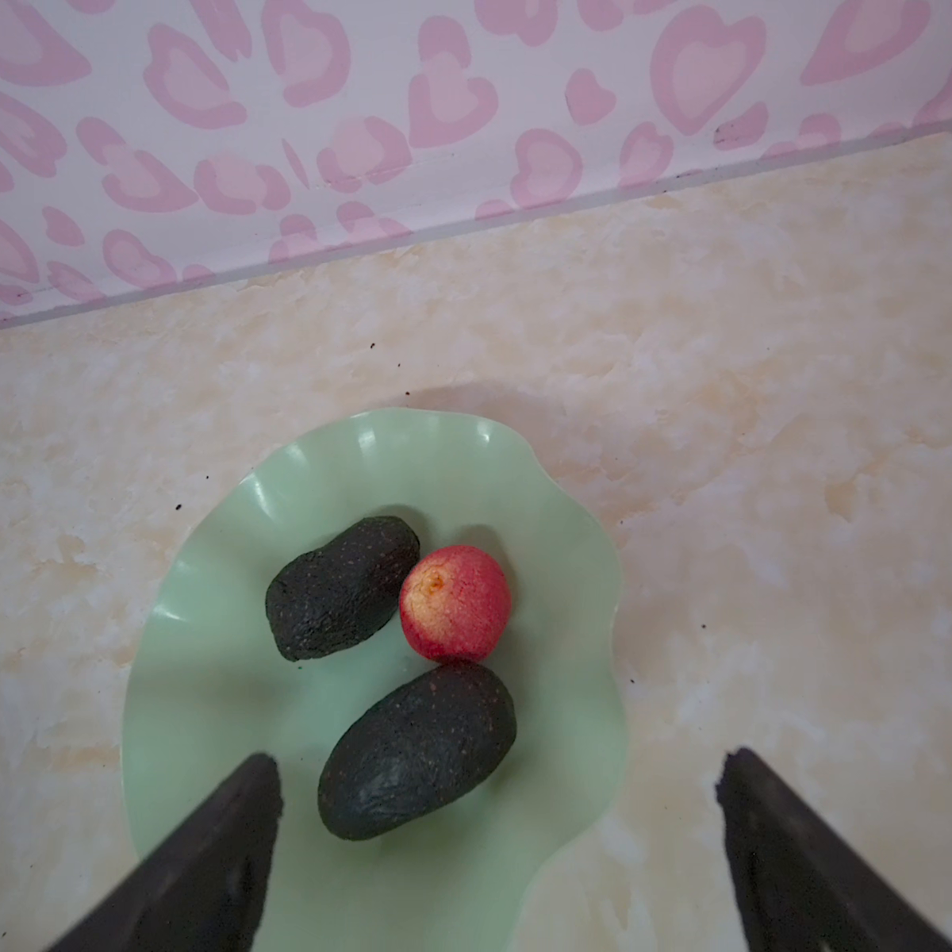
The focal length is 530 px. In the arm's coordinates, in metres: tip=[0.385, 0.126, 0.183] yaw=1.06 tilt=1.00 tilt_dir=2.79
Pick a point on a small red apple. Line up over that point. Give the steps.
Small red apple: pixel (454, 600)
Going straight down, the gripper lands at: (562, 790)
Gap right in the picture ≈ -0.048 m
Gap up in the picture ≈ 0.073 m
Picture right, in the arm's axes = (cos(yaw), sin(yaw)) = (cos(1.06), sin(1.06)) = (0.489, 0.872)
Picture up, in the arm's axes = (-sin(yaw), cos(yaw)) = (-0.872, 0.489)
Move = gap right × picture right + gap up × picture up = -0.048 × (0.489, 0.872) + 0.073 × (-0.872, 0.489) = (-0.087, -0.006) m
Goal = tip + move = (0.385, 0.126) + (-0.087, -0.006) = (0.298, 0.120) m
Length of the move = √((-0.087)² + (-0.006)²) = 0.087 m
Lined up already (within 0.02 m)? 0.087 ≥ 0.02, so no
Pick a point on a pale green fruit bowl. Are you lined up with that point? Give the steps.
Pale green fruit bowl: pixel (428, 887)
Going straight down, the gripper lands at: (562, 790)
Gap right in the picture ≈ -0.058 m
Gap up in the picture ≈ -0.030 m
Picture right, in the arm's axes = (cos(yaw), sin(yaw)) = (cos(1.06), sin(1.06)) = (0.489, 0.872)
Picture up, in the arm's axes = (-sin(yaw), cos(yaw)) = (-0.872, 0.489)
Move = gap right × picture right + gap up × picture up = -0.058 × (0.489, 0.872) + (-0.030) × (-0.872, 0.489) = (-0.002, -0.065) m
Goal = tip + move = (0.385, 0.126) + (-0.002, -0.065) = (0.383, 0.061) m
Length of the move = √((-0.002)² + (-0.065)²) = 0.065 m
Lined up (within 0.02 m)? 0.065 ≥ 0.02, so no
